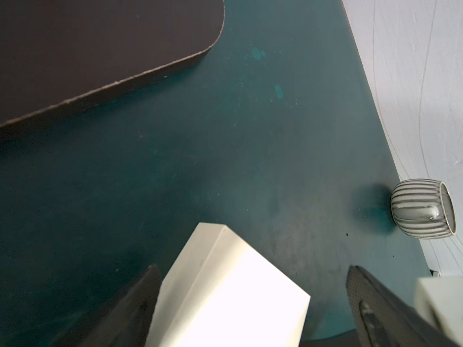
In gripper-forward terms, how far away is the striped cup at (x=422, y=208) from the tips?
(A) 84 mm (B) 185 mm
(B) 185 mm
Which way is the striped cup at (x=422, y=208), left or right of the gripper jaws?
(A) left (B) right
(B) right
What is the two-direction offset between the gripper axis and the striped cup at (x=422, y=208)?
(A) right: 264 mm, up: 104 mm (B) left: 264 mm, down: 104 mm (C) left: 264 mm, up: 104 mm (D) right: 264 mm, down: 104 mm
(D) right: 264 mm, down: 104 mm
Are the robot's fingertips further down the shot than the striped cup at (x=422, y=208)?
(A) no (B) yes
(B) yes
